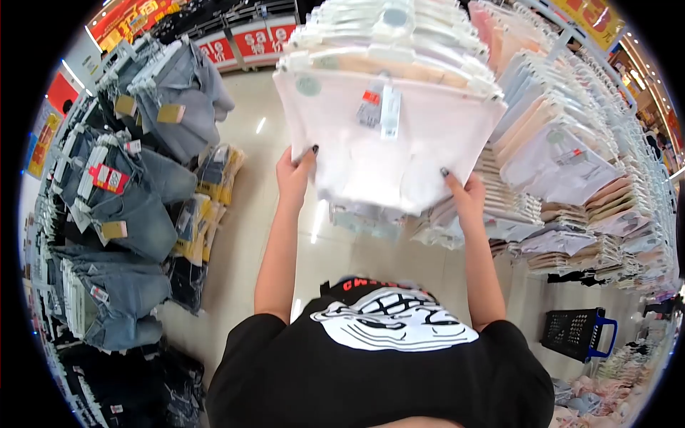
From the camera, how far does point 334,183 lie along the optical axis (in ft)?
1.247

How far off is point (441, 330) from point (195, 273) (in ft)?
5.251

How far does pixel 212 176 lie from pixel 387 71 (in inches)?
59.00

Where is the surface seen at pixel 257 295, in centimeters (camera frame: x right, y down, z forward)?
(-17.3, 11.5, 34.5)

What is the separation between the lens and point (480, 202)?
0.326m

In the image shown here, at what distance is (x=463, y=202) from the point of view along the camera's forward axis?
13.27 inches

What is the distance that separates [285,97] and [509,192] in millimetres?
575

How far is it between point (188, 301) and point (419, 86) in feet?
5.743

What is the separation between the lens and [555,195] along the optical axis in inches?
14.94

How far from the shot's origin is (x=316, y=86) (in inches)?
9.42

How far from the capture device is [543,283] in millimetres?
1288

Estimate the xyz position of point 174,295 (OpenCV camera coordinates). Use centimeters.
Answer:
(-136.8, 50.3, 118.0)

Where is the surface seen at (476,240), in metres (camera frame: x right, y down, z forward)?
(0.203, 0.019, 0.336)

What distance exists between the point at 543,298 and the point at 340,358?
196.8cm

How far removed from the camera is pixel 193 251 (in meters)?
1.157

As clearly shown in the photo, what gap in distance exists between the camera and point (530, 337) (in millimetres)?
1260

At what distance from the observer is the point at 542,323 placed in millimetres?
1247
